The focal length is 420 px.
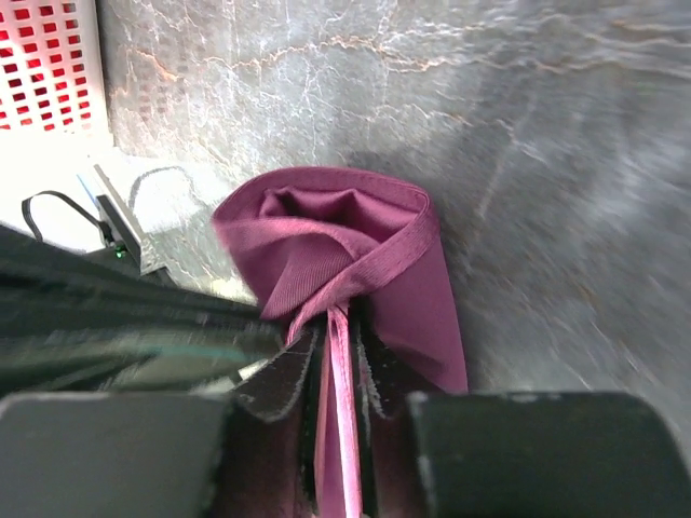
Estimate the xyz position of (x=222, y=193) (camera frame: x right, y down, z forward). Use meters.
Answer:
(-0.066, -0.036, 0.229)

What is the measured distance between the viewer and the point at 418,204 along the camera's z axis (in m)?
0.120

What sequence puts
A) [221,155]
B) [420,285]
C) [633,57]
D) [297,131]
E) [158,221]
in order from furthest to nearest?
[158,221]
[221,155]
[297,131]
[420,285]
[633,57]

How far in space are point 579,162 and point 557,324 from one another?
0.131 feet

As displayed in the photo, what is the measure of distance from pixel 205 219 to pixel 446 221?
183 millimetres

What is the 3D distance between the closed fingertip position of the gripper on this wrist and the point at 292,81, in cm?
8.7

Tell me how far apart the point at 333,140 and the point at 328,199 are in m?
0.023

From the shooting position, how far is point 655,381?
9.0 centimetres

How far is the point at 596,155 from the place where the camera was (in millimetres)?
85

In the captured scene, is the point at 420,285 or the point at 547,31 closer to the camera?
the point at 547,31

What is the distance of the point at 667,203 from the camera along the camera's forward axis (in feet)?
0.258

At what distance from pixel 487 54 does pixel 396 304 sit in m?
0.066

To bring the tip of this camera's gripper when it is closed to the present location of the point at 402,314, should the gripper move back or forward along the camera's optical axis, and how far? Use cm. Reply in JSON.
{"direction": "back", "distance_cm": 3.1}

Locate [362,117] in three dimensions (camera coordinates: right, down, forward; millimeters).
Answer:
(6, -45, 132)

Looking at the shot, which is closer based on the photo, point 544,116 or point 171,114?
point 544,116

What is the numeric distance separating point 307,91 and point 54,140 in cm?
27.5

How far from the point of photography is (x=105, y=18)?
0.934 feet

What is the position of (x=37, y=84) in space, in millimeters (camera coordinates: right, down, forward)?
(-205, -117, 279)

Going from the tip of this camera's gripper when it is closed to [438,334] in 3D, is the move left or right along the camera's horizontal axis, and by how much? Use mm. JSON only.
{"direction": "right", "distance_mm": 30}

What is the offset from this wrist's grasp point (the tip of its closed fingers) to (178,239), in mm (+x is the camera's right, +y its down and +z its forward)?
(-122, -37, 168)

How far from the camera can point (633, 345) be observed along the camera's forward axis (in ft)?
0.300

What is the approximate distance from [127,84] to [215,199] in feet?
0.422

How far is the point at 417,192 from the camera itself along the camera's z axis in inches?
4.67

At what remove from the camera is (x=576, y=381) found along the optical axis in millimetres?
105

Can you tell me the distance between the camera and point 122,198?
41.7cm

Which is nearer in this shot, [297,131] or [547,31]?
[547,31]

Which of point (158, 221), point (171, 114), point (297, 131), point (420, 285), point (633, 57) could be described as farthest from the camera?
point (158, 221)
